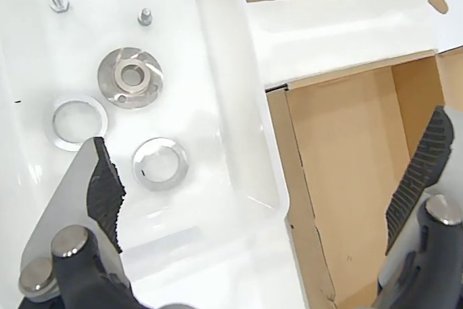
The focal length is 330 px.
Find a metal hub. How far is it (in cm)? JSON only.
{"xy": [130, 77], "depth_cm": 30.7}
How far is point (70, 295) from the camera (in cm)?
6.8
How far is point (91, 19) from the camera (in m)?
0.294
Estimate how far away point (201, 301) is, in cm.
33.2
